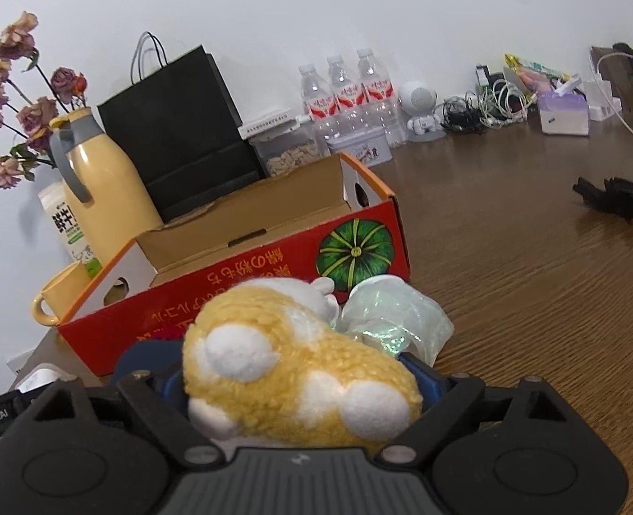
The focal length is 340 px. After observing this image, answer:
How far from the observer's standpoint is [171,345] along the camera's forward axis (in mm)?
195

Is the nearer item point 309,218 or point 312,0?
point 309,218

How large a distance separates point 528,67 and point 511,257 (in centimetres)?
70.8

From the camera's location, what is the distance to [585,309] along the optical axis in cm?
16.4

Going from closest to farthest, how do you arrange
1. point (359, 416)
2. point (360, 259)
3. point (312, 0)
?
point (359, 416)
point (360, 259)
point (312, 0)

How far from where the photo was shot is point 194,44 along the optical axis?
574mm

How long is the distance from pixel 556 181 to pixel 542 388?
35.7 cm

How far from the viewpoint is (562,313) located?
0.560ft

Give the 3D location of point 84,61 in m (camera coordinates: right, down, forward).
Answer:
(-0.523, -0.464, 0.535)

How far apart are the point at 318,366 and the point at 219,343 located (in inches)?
1.11

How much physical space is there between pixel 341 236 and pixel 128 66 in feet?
2.23

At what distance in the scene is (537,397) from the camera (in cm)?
7.4

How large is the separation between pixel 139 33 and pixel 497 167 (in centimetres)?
74.4

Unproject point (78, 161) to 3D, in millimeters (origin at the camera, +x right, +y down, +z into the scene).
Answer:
(-374, -159, 419)

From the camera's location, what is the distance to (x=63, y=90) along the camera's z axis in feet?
1.35

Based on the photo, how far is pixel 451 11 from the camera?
583 millimetres

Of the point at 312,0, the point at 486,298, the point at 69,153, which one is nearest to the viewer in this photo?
the point at 486,298

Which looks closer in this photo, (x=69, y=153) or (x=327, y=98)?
(x=69, y=153)

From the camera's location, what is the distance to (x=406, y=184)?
0.46 metres

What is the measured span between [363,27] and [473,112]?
11.67 inches

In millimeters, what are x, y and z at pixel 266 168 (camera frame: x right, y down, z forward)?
(-92, -168, 611)

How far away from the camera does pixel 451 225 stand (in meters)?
0.31

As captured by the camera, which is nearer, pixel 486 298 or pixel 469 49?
pixel 486 298
